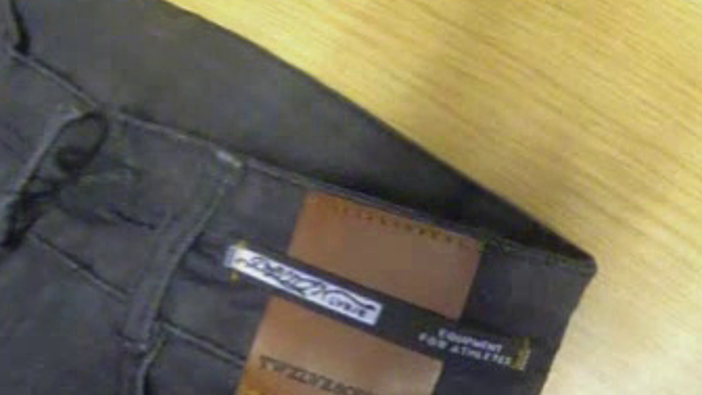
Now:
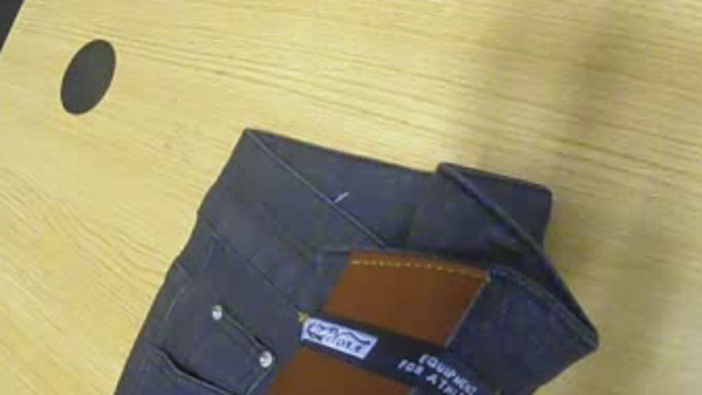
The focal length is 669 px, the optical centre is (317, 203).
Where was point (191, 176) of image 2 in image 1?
out of view
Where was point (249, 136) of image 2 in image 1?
out of view
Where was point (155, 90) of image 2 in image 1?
out of view
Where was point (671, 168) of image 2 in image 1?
out of view
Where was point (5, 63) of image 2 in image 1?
out of view
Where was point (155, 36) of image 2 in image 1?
out of view
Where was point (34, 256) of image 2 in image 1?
out of view
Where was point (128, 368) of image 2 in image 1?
out of view
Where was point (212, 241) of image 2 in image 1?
out of view
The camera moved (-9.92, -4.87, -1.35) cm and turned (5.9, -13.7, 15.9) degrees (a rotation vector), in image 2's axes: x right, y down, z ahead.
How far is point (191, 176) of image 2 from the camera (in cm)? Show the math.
In image 1: out of view, so can't triangulate
Depth ≈ 35.0 cm
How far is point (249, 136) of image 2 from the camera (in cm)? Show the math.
In image 1: out of view, so can't triangulate
Depth ≈ 33.2 cm
